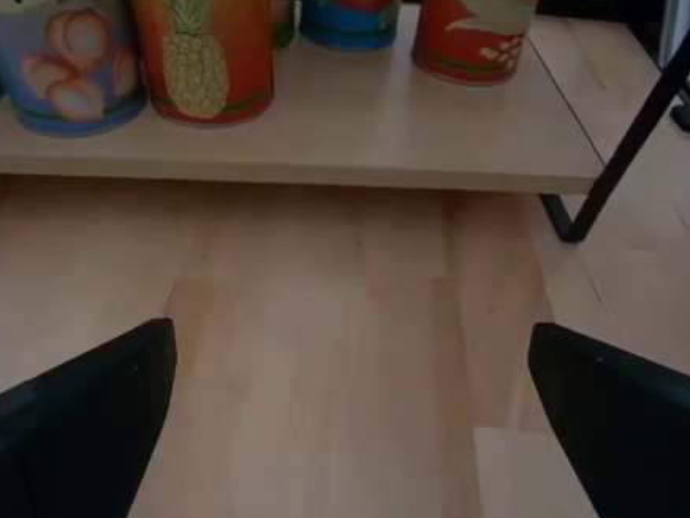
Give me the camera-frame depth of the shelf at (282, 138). 26.3 cm.
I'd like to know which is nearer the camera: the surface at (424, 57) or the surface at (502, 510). The surface at (502, 510).
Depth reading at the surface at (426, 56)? 32.1 cm.
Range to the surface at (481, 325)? 24.7 cm.
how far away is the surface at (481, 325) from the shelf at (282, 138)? 13.6 cm.
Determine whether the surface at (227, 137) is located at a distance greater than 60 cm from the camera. No.
